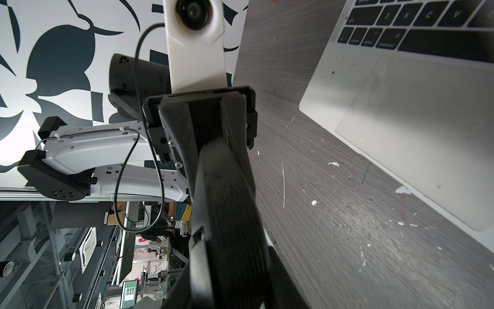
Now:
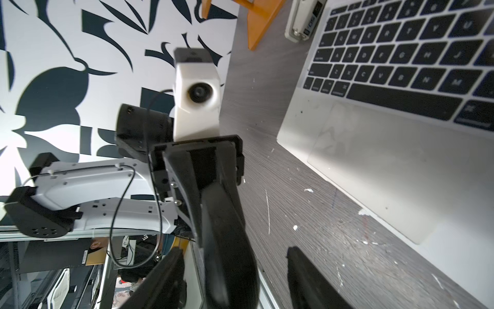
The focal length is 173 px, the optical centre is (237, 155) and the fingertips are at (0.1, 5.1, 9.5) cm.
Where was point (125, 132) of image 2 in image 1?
[121, 87]
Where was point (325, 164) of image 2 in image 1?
[358, 133]
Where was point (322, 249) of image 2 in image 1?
[344, 227]
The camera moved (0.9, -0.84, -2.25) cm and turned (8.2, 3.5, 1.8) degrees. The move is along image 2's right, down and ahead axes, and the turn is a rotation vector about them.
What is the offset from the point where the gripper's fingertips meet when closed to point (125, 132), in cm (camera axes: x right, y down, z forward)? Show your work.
In image 1: (121, 87)
Lens distortion: small, but non-square pixels can throw off triangulation
Estimated depth ≈ 21.4 cm
Right of the camera ≈ -13.8 cm
Down from the camera ≈ -2.6 cm
Offset = (right, down, depth) − fingertips = (-13.8, -2.6, 21.4) − (0.1, 5.1, 9.5) = (-13.9, -7.7, 11.9) cm
Between the fingers? no
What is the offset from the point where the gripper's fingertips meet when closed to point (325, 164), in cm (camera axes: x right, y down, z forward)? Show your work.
In image 1: (358, 133)
Lens distortion: small
Without the rotation = (358, 133) rotated by (-8.2, -3.5, -1.8) degrees = (342, 155)
Disparity in x = 342 − 325 = 17 px
Pixels from centre = 342 − 237 = 105 px
Depth = (focal length × move right − pixels from centre × move ahead) ÷ disparity = (173 × 0.9 − 105 × (-2.25)) ÷ 17 = (155.7 − (-236.25)) ÷ 17 = 391.95 ÷ 17 = 23.1 cm
Right of the camera = (x − centre x) × depth ÷ focal length = (325 − 237) × 23.1 ÷ 173 = 11.8 cm
Down from the camera = (y − centre y) × depth ÷ focal length = (164 − 155) × 23.1 ÷ 173 = 1.2 cm
Offset = (right, down, depth) − fingertips = (11.8, 1.2, 23.1) − (0.1, 5.1, 9.5) = (11.7, -3.9, 13.6) cm
Between the fingers? no
